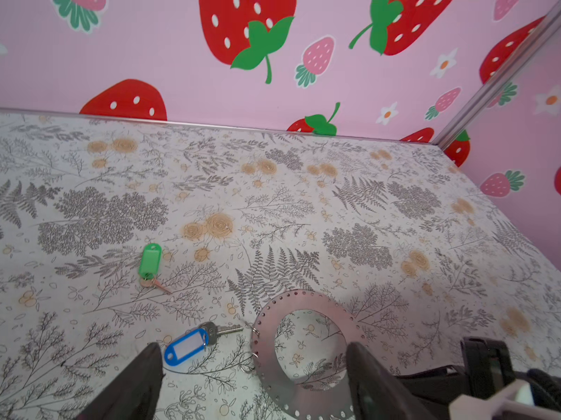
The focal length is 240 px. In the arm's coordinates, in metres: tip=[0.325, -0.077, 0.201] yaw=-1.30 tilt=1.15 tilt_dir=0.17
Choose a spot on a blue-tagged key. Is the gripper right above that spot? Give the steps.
Blue-tagged key: at (190, 343)
Spot straight below the gripper: (212, 396)
Error right in the picture ≈ -0.029 m
Error up in the picture ≈ 0.044 m
Picture right, in the arm's axes = (cos(yaw), sin(yaw)) = (cos(-1.30), sin(-1.30)) = (0.267, -0.964)
Picture up, in the arm's axes = (-sin(yaw), cos(yaw)) = (0.964, 0.267)
Move = error right * picture right + error up * picture up = -0.029 * (0.267, -0.964) + 0.044 * (0.964, 0.267) = (0.035, 0.040) m
New position = tip + move = (0.325, -0.077) + (0.035, 0.040) = (0.360, -0.037) m
Length of the move = sqrt(0.035^2 + 0.040^2) = 0.053 m
Lined up (within 0.02 m)? 0.053 >= 0.02, so no
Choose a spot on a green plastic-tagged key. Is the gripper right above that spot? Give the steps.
Green plastic-tagged key: at (150, 261)
Spot straight below the gripper: (212, 396)
Error right in the picture ≈ -0.093 m
Error up in the picture ≈ 0.133 m
Picture right, in the arm's axes = (cos(yaw), sin(yaw)) = (cos(-1.30), sin(-1.30)) = (0.267, -0.964)
Picture up, in the arm's axes = (-sin(yaw), cos(yaw)) = (0.964, 0.267)
Move = error right * picture right + error up * picture up = -0.093 * (0.267, -0.964) + 0.133 * (0.964, 0.267) = (0.103, 0.125) m
New position = tip + move = (0.325, -0.077) + (0.103, 0.125) = (0.428, 0.048) m
Length of the move = sqrt(0.103^2 + 0.125^2) = 0.162 m
Lined up (within 0.02 m)? 0.162 >= 0.02, so no
